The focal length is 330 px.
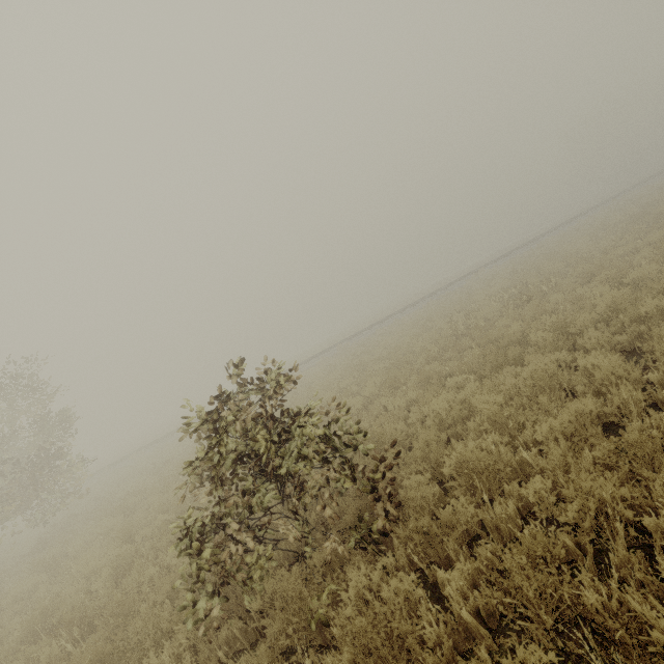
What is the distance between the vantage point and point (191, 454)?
15.6 meters

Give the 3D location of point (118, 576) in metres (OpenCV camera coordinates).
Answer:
(-4.66, 5.34, 7.26)

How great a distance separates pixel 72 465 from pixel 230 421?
56.1ft

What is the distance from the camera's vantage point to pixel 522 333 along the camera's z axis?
8.90 metres

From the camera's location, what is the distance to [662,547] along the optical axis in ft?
9.55

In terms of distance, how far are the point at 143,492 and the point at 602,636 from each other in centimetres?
1498

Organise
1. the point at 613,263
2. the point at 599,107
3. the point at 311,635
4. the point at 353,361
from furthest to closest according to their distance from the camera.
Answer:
the point at 599,107 → the point at 353,361 → the point at 613,263 → the point at 311,635

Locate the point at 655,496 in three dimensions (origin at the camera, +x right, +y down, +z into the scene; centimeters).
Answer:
(294, 150, 302)

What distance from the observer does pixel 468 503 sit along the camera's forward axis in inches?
170

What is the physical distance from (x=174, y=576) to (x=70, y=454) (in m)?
13.5

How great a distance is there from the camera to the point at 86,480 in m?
27.5

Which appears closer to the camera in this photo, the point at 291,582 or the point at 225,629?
the point at 291,582

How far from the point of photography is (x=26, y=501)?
45.2 feet

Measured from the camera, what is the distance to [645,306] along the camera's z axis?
6129 mm

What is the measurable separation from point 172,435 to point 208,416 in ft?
89.4

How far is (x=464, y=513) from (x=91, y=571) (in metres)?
9.11

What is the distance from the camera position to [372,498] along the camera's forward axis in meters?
4.35

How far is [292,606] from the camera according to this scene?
11.8 ft

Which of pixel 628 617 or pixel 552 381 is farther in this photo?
pixel 552 381

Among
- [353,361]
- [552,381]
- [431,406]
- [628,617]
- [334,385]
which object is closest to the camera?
[628,617]

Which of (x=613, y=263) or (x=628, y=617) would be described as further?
(x=613, y=263)

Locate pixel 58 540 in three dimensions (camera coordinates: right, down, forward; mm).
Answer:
(-10119, 7700, 12289)
